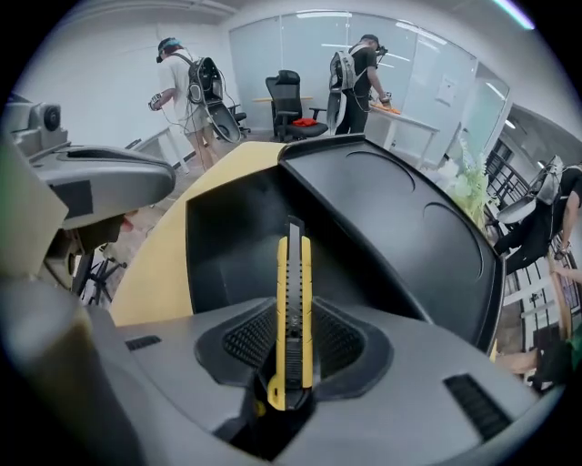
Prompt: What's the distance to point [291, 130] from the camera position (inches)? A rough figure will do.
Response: Close to 52 in.

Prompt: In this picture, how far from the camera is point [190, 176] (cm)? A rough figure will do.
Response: About 175 cm from the camera.

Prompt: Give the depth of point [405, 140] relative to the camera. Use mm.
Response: Close to 1926 mm.

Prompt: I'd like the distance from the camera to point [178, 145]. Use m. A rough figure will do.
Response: Roughly 1.79 m.

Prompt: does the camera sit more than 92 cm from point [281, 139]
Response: yes

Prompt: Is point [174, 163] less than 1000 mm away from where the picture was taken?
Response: no

